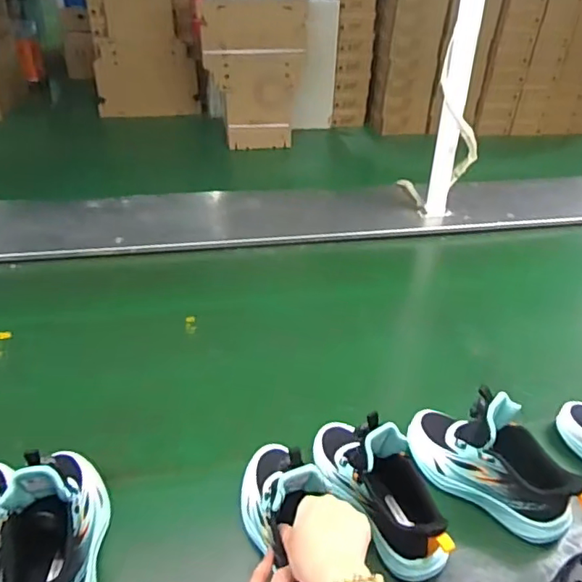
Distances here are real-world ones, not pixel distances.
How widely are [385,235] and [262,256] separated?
0.29 meters

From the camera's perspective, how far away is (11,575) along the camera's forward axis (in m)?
0.55

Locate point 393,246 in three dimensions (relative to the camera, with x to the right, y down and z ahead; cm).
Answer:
(22.8, -9.8, 121.0)

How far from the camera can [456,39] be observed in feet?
3.39

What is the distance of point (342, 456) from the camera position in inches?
25.90

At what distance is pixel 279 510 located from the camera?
55.9cm

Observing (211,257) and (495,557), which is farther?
(211,257)

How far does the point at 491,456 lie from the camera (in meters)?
0.63

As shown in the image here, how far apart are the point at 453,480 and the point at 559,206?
1092 millimetres

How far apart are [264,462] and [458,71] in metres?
0.83

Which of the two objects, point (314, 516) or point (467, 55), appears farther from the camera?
point (467, 55)

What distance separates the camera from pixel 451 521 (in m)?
0.71

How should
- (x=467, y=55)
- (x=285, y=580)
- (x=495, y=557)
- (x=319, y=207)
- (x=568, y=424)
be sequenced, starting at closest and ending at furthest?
(x=285, y=580) → (x=495, y=557) → (x=568, y=424) → (x=467, y=55) → (x=319, y=207)

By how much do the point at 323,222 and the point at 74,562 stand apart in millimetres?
960

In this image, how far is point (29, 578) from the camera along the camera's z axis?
0.56 metres

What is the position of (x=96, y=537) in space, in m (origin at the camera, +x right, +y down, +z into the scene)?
(-0.210, 0.267, 0.607)

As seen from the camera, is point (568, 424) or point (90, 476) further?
point (568, 424)

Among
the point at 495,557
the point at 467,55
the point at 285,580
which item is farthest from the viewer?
the point at 467,55

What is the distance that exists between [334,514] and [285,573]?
0.07 metres

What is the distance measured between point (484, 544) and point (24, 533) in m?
0.52

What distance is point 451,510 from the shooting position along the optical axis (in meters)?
0.71

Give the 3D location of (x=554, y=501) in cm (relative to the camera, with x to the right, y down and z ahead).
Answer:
(29.9, 23.9, 60.8)

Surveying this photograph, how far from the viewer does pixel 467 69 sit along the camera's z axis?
106.2 centimetres
